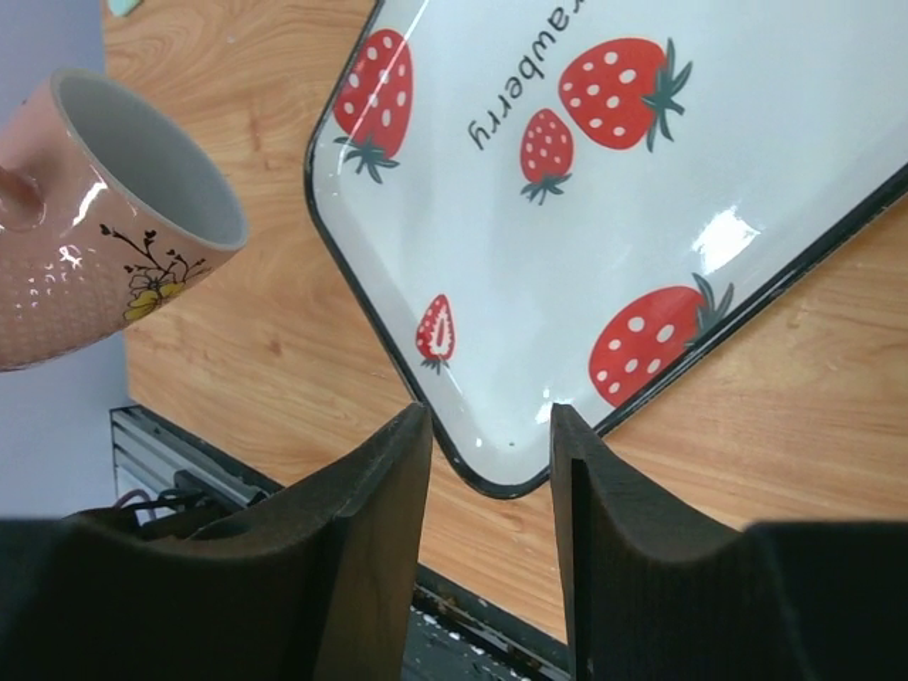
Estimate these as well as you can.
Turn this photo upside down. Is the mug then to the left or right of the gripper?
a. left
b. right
b. right
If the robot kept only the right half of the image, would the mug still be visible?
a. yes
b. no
b. no
